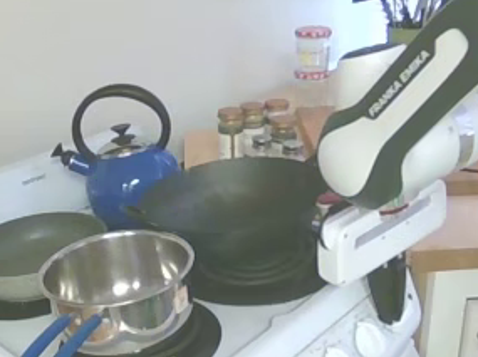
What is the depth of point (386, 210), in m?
0.754
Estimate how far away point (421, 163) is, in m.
0.605
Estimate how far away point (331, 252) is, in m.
0.736
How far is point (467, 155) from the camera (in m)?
0.633
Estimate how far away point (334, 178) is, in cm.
62.7
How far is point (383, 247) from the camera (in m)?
0.772
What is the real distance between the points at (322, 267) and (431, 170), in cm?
18.9
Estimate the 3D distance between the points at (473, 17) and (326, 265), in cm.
34.7
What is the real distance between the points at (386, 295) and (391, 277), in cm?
2.4
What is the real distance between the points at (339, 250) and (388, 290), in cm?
12.3
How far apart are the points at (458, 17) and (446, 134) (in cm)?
15.4
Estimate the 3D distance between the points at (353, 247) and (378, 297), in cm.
11.5
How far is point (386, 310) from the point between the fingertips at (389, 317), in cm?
2.2
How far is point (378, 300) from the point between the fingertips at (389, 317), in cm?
3.3
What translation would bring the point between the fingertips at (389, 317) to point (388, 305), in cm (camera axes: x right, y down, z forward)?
-1.0, -2.0, -2.5
